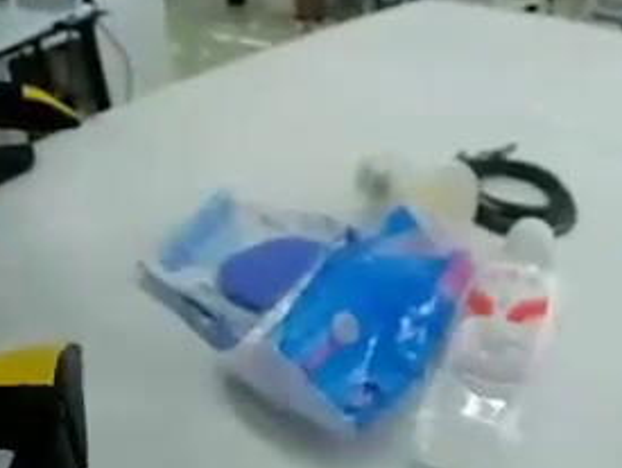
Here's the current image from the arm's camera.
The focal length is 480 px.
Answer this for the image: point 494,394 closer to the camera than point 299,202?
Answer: yes
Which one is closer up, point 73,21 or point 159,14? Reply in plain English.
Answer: Measured from the camera, the closer of point 73,21 and point 159,14 is point 73,21.
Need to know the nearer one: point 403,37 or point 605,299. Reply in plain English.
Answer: Of point 403,37 and point 605,299, nearest the camera position is point 605,299.
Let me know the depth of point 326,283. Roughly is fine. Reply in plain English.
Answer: As far as I can tell, point 326,283 is 277 mm from the camera.
